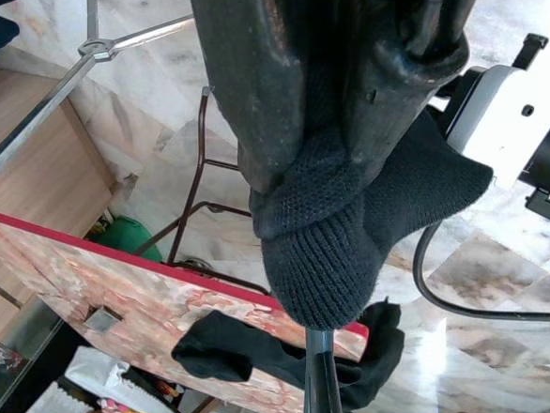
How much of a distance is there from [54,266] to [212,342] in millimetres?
403

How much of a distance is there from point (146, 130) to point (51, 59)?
380 mm

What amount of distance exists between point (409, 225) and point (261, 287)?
3.463 ft

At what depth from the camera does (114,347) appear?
127.2 cm

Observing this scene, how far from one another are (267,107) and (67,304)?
117.0 centimetres

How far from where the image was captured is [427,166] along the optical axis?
0.121 metres

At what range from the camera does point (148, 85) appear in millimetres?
1233

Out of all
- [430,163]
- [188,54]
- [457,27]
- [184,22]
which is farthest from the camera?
[188,54]

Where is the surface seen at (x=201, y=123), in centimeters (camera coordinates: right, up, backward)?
(-22.3, 25.1, -115.1)

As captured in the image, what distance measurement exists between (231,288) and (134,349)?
709mm

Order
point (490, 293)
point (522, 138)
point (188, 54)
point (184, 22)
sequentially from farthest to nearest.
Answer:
1. point (490, 293)
2. point (188, 54)
3. point (184, 22)
4. point (522, 138)

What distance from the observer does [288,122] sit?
0.215 feet

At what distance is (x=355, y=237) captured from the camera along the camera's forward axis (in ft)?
0.239

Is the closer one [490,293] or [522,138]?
[522,138]

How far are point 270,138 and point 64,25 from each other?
140.3cm

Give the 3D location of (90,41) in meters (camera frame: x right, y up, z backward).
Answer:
(-0.413, 0.369, -0.857)

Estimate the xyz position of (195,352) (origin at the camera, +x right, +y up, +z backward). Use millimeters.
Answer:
(-151, -278, -706)

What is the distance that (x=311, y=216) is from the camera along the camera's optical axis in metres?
0.070

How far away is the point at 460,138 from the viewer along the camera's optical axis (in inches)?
7.06

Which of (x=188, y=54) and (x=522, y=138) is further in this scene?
(x=188, y=54)

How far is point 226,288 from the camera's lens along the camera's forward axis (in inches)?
26.49

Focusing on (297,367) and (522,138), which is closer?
(522,138)

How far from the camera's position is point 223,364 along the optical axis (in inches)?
28.00
